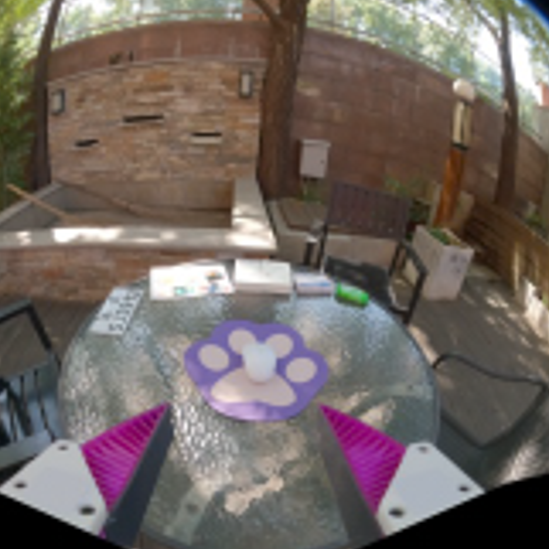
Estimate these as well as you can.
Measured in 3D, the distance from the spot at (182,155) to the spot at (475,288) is 3.58 m.
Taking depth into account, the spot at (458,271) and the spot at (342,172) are 1.96 m apart.
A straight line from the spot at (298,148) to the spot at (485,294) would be 2.75 m long.
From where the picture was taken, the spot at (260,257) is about 1.64 m away.
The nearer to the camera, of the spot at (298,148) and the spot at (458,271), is the spot at (458,271).
